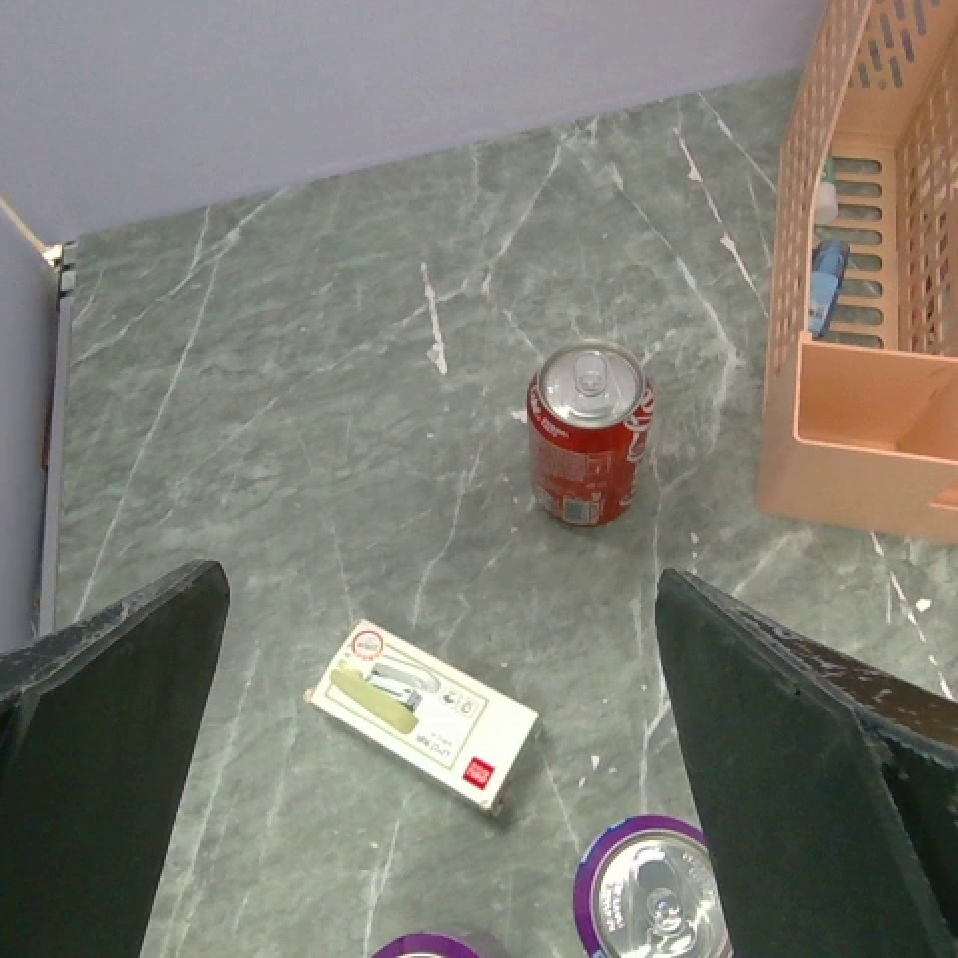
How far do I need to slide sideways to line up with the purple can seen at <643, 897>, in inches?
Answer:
Right by 3in
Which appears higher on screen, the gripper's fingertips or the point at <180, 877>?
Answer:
The gripper's fingertips
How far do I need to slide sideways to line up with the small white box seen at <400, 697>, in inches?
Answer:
Left by 1in
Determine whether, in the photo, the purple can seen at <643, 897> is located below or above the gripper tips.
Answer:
Below
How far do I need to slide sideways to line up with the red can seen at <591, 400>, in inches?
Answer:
Right by 3in
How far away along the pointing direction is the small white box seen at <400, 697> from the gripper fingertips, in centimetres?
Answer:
10cm
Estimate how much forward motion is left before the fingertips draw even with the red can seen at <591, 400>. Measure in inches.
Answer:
8in
